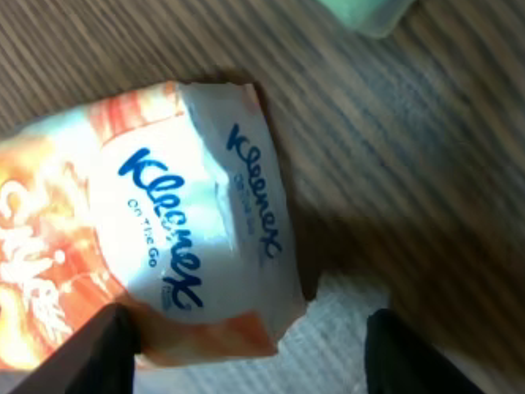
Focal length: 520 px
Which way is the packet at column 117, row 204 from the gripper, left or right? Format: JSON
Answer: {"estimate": "left"}
